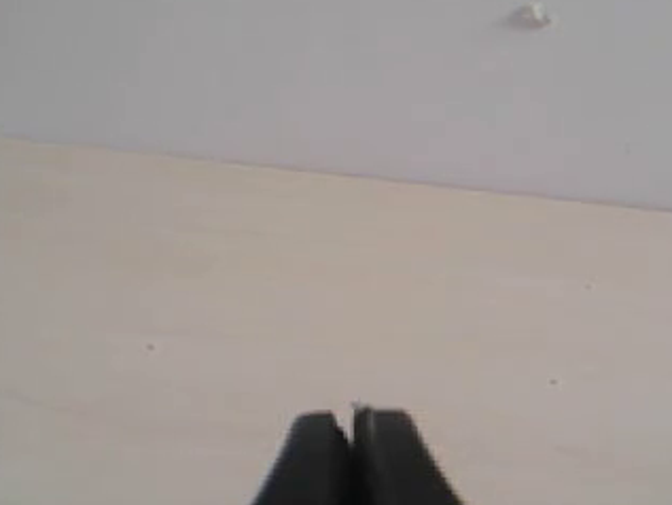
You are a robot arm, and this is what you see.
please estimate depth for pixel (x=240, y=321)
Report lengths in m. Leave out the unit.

0.555

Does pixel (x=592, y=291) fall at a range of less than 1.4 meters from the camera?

yes

